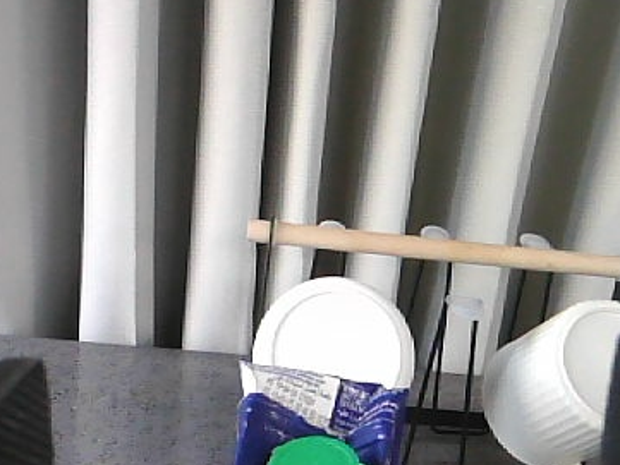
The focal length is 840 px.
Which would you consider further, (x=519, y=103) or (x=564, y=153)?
(x=564, y=153)

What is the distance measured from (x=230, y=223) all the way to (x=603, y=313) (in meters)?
0.301

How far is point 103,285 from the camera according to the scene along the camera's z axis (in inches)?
26.65

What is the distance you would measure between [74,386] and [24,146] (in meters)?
0.182

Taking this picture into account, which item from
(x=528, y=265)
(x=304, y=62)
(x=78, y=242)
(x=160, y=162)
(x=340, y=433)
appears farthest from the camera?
(x=78, y=242)

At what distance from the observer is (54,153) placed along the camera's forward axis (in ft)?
2.156

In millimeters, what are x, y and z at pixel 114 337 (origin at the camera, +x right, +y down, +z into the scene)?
(-158, 84, 697)

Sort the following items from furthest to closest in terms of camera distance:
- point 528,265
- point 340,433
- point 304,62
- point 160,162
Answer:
point 160,162 → point 304,62 → point 528,265 → point 340,433

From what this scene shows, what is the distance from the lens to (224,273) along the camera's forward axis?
0.676 metres

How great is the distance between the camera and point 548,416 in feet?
1.507

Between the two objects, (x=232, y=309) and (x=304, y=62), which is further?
(x=232, y=309)

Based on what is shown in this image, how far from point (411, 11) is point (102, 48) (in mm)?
220

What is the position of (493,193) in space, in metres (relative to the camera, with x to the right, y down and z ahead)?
(0.143, -0.031, 0.648)

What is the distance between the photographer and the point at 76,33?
631 mm

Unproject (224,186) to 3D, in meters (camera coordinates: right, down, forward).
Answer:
(-0.065, -0.036, 0.644)

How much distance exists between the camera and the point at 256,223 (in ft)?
1.660

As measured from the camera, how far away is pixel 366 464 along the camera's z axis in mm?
289

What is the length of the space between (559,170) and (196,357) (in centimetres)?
32.9

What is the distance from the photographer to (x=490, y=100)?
621 mm

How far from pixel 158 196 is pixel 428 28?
9.62 inches

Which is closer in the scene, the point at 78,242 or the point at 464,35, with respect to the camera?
the point at 464,35

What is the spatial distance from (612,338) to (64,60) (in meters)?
0.432

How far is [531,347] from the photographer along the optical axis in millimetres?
476
